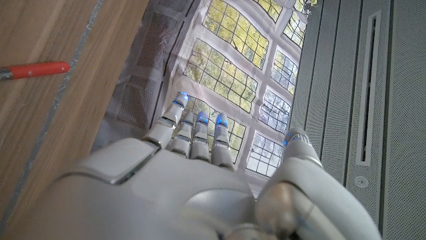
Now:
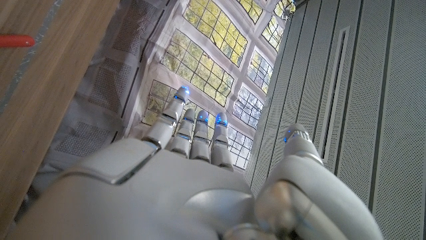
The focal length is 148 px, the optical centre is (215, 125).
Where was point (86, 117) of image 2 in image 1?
[115, 136]
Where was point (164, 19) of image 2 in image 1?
[185, 30]
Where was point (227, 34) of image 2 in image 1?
[247, 37]
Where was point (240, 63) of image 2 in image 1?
[263, 65]
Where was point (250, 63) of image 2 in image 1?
[273, 64]
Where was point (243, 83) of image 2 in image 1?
[267, 86]
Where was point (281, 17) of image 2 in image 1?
[302, 11]
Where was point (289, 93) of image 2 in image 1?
[313, 91]
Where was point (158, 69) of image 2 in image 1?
[182, 81]
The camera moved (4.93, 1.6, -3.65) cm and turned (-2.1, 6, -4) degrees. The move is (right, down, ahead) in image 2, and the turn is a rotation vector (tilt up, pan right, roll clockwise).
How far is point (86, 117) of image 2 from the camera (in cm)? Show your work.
Match in image 1: (115, 136)
Lens distortion: small
Without the rotation = (115, 136) rotated by (2.1, -6, 4) degrees = (90, 123)
Parallax in y = 123 - 117 = 6 px, too small to triangulate
Depth by eye ≈ 52.8 cm
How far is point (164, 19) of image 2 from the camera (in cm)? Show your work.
Match in image 1: (185, 30)
Lens distortion: small, but non-square pixels can throw off triangulation
Depth by eye ≈ 59.0 cm
